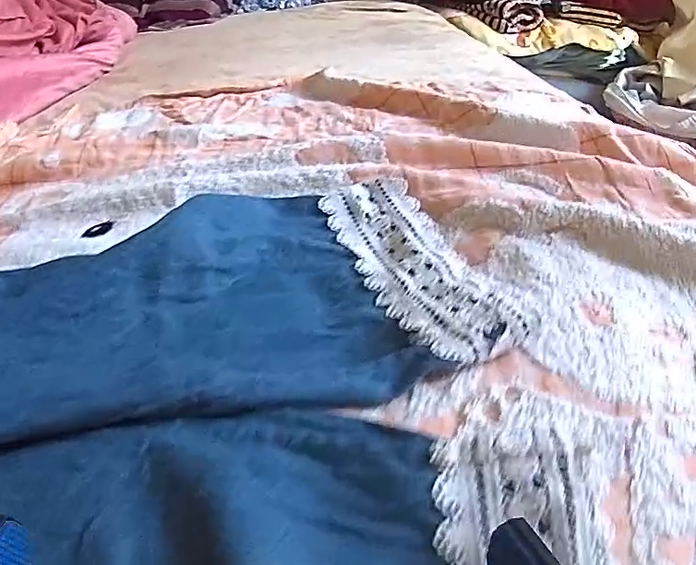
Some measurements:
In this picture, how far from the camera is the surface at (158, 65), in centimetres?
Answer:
105 centimetres from the camera.
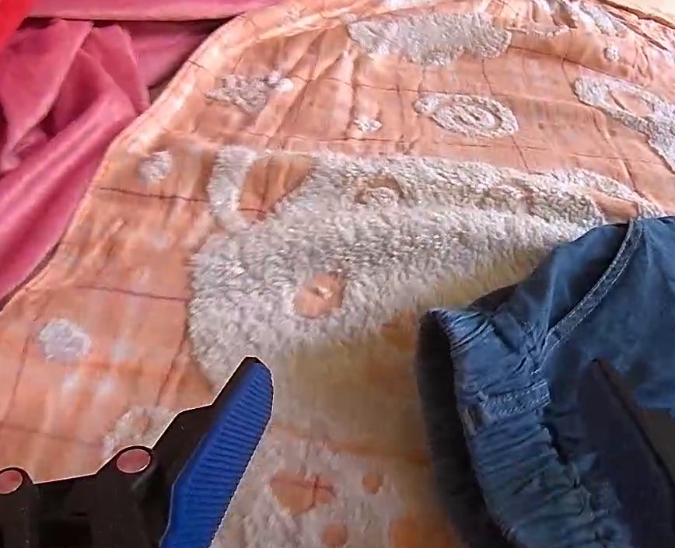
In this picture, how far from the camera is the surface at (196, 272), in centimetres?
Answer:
22 centimetres from the camera.
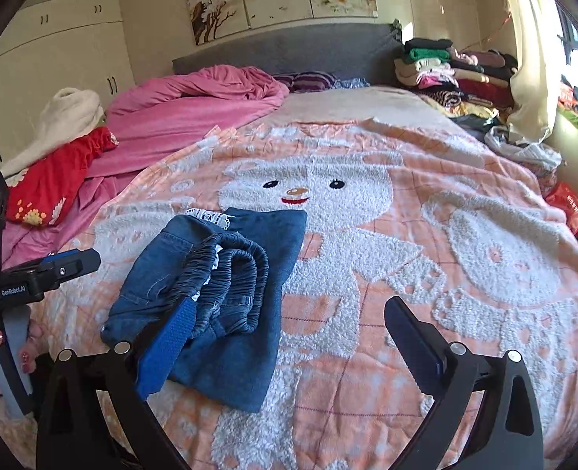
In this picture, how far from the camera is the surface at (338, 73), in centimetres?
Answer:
158 centimetres from the camera.
